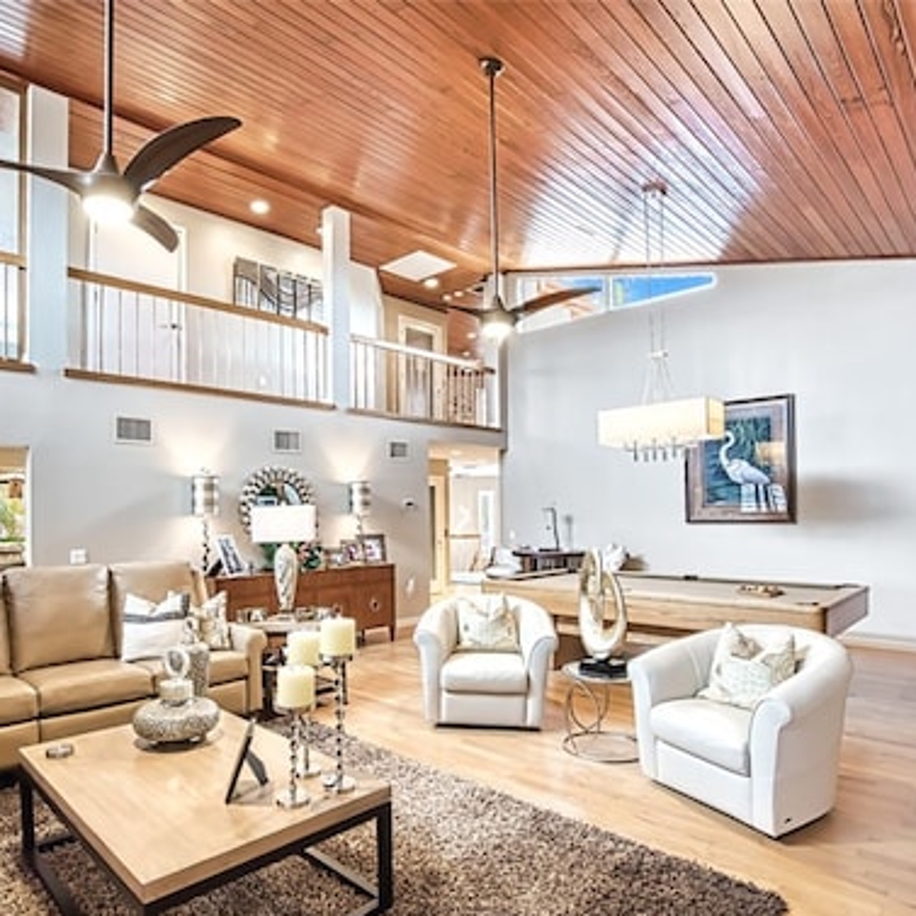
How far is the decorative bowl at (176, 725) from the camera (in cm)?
261.3
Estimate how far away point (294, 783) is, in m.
2.158
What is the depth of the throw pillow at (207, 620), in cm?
396.5
